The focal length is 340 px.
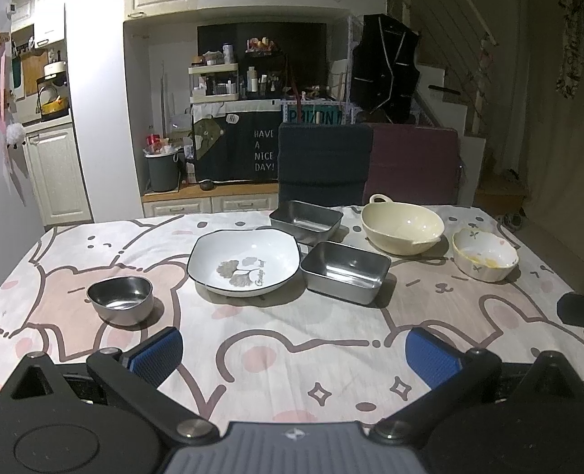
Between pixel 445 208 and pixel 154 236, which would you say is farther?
pixel 445 208

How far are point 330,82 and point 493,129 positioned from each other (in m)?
1.614

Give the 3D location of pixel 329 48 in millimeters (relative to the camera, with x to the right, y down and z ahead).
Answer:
(283, -1462, 2319)

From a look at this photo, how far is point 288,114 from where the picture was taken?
2.164 m

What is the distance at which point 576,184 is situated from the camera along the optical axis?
202.8 cm

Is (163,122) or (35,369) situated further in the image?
(163,122)

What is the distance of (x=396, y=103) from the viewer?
2111 mm

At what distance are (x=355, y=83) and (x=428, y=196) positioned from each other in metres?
0.944

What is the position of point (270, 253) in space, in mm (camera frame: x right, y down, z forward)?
(-42, 33, 661)

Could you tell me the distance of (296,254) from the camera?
0.606 meters

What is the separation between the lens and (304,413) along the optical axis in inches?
13.85

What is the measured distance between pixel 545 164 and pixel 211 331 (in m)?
3.185

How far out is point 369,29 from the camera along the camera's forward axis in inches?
73.00

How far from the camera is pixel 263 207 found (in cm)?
245.0

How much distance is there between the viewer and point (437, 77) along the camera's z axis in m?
2.061

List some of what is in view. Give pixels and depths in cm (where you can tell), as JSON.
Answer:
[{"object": "cream handled bowl", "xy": [402, 228], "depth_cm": 73.4}, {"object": "flower-print bowl", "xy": [484, 254], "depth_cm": 64.6}, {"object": "small steel bowl", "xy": [120, 299]}, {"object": "bear-print tablecloth", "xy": [277, 342], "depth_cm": 45.3}, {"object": "white leaf-print plate", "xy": [244, 262], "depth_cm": 63.4}]

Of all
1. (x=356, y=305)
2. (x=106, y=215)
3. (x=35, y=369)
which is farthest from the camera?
(x=106, y=215)

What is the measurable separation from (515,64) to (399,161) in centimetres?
177.8
